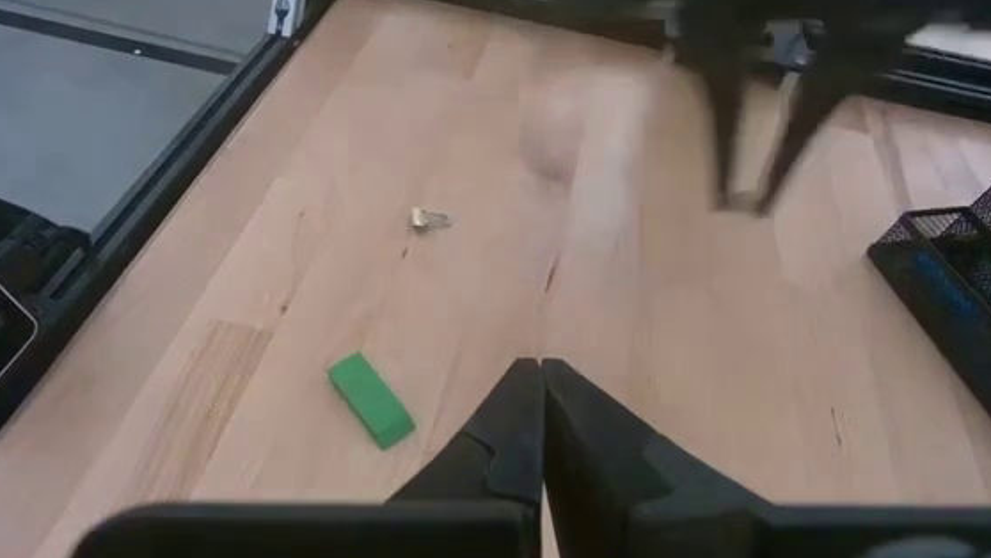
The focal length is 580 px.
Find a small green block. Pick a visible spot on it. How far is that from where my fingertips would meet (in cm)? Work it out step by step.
Where the fingertips would meet: pixel (544, 390), depth ~ 10.9 cm
Small green block: pixel (373, 402), depth ~ 28.1 cm
Ahead = object depth - fingertip depth = 28.1 - 10.9 = 17.2 cm
Right of the fingertips ~ -6.7 cm
Down from the fingertips ~ 3.5 cm
Total distance = sqrt(ahead**2 + right**2 + down**2) = sqrt(17.2**2 + (-6.7)**2 + 3.5**2) = 18.8 cm
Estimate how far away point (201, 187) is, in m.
0.36
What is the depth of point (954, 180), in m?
0.44
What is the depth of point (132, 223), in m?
0.33
